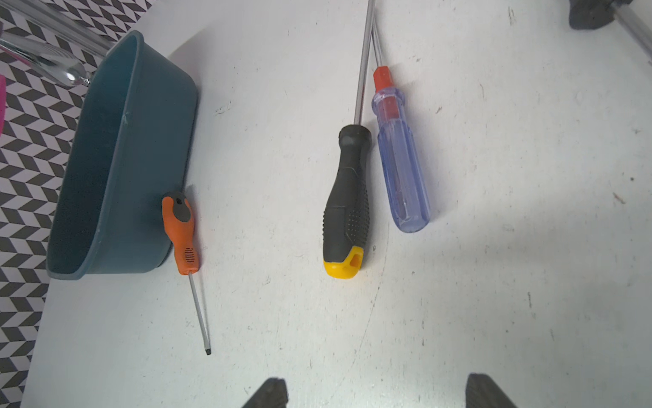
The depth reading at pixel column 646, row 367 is 8.6 centimetres.
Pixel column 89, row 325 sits 40.2 centimetres from the camera.
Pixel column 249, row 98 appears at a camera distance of 28.9 centimetres.
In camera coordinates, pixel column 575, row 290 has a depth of 10.3 centimetres.
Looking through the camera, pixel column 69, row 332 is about 44.4 centimetres away.
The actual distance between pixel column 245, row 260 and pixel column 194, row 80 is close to 24.9 centimetres.
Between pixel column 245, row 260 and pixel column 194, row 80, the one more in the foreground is pixel column 245, row 260.
